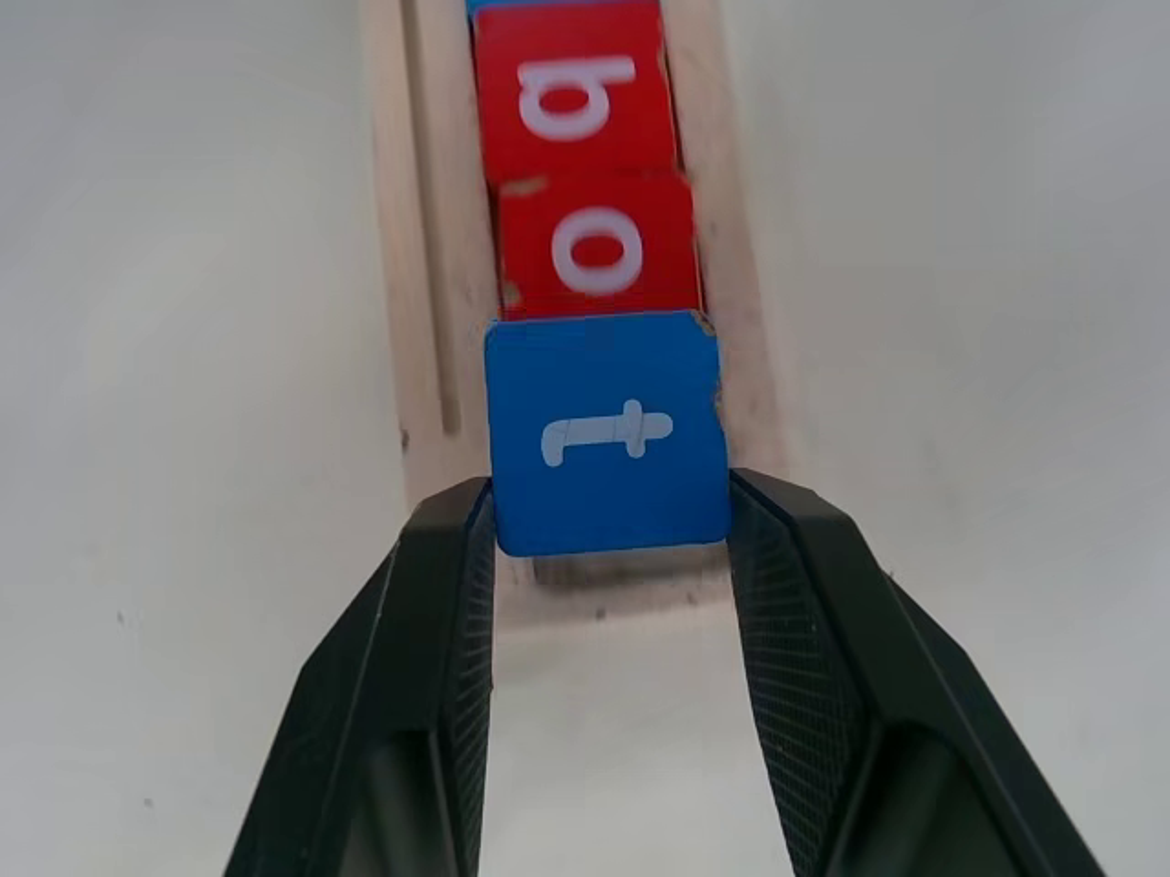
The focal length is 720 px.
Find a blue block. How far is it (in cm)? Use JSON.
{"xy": [604, 415], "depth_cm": 9.4}
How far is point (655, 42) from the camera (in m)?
0.119
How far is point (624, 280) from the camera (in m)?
0.115
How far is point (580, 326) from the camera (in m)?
0.096
